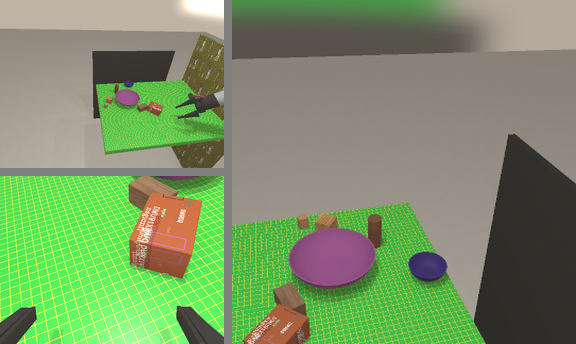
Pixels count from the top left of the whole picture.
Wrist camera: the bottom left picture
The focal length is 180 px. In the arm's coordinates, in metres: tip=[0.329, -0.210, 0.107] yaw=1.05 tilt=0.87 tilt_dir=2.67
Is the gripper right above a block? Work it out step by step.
Block: at (144, 189)
Where the gripper would land if lowered straight down: (116, 341)
Gap right in the image ~ 0.040 m
Gap up in the image ~ 0.199 m
Image right, in the arm's axes = (cos(yaw), sin(yaw)) = (cos(1.05), sin(1.05)) = (0.498, 0.867)
Image up, in the arm's axes = (-sin(yaw), cos(yaw)) = (-0.867, 0.498)
Move = gap right * image right + gap up * image up = 0.040 * (0.498, 0.867) + 0.199 * (-0.867, 0.498) = (-0.153, 0.134) m
Target = tip + move = (0.329, -0.210) + (-0.153, 0.134) = (0.176, -0.076) m
Length of the move = sqrt((-0.153)**2 + 0.134**2) = 0.203 m
Lined up (within 0.02 m)? 0.203 >= 0.02, so no
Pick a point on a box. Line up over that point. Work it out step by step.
Box: at (165, 234)
Where the gripper would land if lowered straight down: (116, 341)
Gap right in the image ~ 0.054 m
Gap up in the image ~ 0.095 m
Image right, in the arm's axes = (cos(yaw), sin(yaw)) = (cos(1.05), sin(1.05)) = (0.498, 0.867)
Image up, in the arm's axes = (-sin(yaw), cos(yaw)) = (-0.867, 0.498)
Move = gap right * image right + gap up * image up = 0.054 * (0.498, 0.867) + 0.095 * (-0.867, 0.498) = (-0.055, 0.094) m
Target = tip + move = (0.329, -0.210) + (-0.055, 0.094) = (0.274, -0.116) m
Length of the move = sqrt((-0.055)**2 + 0.094**2) = 0.109 m
Lined up before moving (within 0.02 m)? 0.109 >= 0.02, so no
